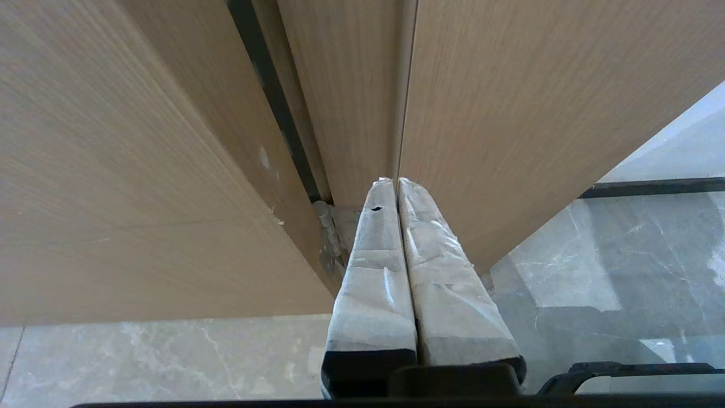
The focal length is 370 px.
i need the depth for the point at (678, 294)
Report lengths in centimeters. About 66.7 cm from the camera.
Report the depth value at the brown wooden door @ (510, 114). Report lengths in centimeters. Estimated at 22.1 cm.
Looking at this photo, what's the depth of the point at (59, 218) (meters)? 0.207 m from the camera.
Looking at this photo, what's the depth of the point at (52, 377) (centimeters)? Maybe 62.5 cm.
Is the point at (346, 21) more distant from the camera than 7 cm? yep
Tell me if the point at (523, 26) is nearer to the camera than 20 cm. yep
